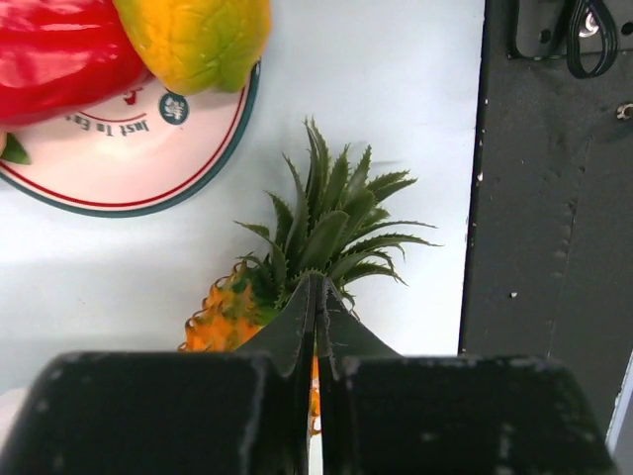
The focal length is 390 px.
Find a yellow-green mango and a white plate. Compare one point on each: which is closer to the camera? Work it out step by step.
Yellow-green mango: pixel (199, 41), depth ≈ 15.1 cm
White plate: pixel (149, 203), depth ≈ 23.9 cm
Comparison: 15.1 < 23.9
Closer: yellow-green mango
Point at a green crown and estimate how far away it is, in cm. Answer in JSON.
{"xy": [331, 223], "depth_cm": 20.7}
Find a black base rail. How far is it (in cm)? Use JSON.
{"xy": [554, 198], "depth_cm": 23.8}
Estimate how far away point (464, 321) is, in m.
0.279
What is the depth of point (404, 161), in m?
0.238
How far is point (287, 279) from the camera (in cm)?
21.6
